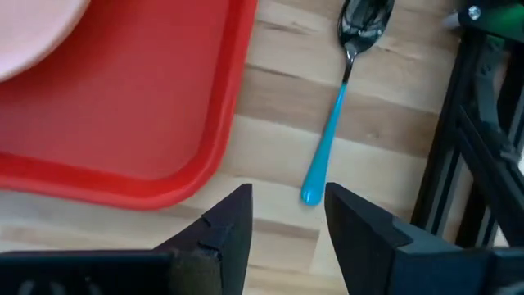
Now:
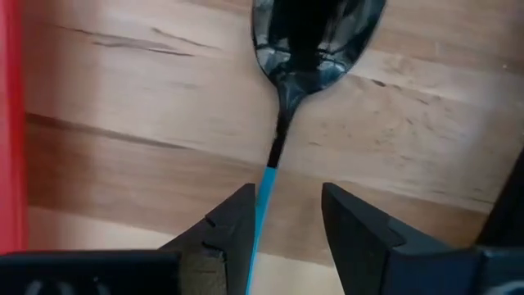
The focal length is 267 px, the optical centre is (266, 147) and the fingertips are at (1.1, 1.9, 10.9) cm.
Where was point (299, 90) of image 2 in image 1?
[354, 50]
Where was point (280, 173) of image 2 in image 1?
[347, 92]
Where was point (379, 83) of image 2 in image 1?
[388, 50]
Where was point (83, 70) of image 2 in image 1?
[258, 39]
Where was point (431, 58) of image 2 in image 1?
[409, 40]
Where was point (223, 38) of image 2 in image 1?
[321, 28]
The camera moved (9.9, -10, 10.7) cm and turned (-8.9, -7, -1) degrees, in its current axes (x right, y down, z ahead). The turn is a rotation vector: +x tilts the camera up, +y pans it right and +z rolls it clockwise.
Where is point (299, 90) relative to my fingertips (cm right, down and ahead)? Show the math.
Same point in image 1: (354, 50)
Lens distortion: small
Without the rotation = (354, 50) rotated by (8.9, 7, 1) degrees = (403, -5)
Shift in x = 403 - 299 = 104 px
Pixels from centre = 403 - 266 = 137 px
Depth = (focal length * move right - pixels from centre * move ahead) / shift = (267 * 9.9 - 137 * 10.7) / 104 = (2643.3 - 1465.9) / 104 = 1177.4 / 104 = 11.3 cm
Right of the camera = (x - centre x) * depth / focal length = (299 - 266) * 11.3 / 267 = 1.4 cm
Down from the camera = (y - centre y) * depth / focal length = (90 - 147) * 11.3 / 267 = -2.4 cm
Offset = (right, down, depth) - fingertips = (1.4, -2.4, 11.3) - (1.1, 1.9, 10.9) = (0.3, -4.3, 0.4) cm
Between the fingers? no
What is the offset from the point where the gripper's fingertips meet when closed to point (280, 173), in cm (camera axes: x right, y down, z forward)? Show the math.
Same point in image 1: (347, 92)
Lens distortion: small
Without the rotation = (347, 92) rotated by (8.9, 7, 1) degrees = (391, 45)
Shift in y = 45 - 173 = -128 px
Pixels from centre = 45 - 147 = -102 px
Depth = (focal length * move down - pixels from centre * move ahead) / shift = (267 * (-10) - (-102) * 10.7) / (-128) = (-2670 - (-1091.4)) / (-128) = -1578.6 / (-128) = 12.3 cm
Right of the camera = (x - centre x) * depth / focal length = (280 - 266) * 12.3 / 267 = 0.6 cm
Down from the camera = (y - centre y) * depth / focal length = (173 - 147) * 12.3 / 267 = 1.2 cm
Offset = (right, down, depth) - fingertips = (0.6, 1.2, 12.3) - (1.1, 1.9, 10.9) = (-0.5, -0.7, 1.4) cm
Between the fingers? no
